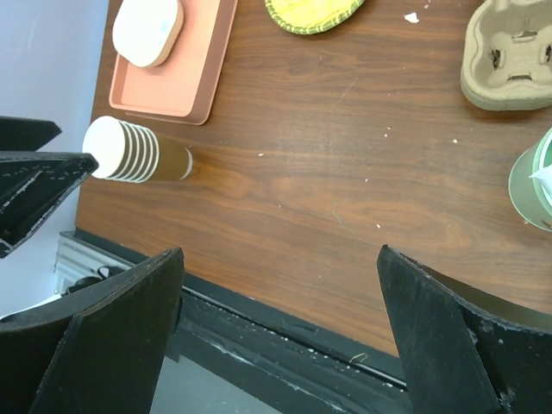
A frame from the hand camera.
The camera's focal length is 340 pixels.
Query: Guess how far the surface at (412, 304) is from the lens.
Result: about 4.4 inches
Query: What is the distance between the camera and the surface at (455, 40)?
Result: about 16.3 inches
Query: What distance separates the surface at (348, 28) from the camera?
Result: about 18.8 inches
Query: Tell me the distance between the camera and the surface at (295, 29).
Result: about 19.3 inches
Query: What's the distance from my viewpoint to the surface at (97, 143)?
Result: about 19.2 inches
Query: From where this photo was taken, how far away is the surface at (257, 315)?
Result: about 21.4 inches
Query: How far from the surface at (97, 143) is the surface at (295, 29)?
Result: about 13.1 inches
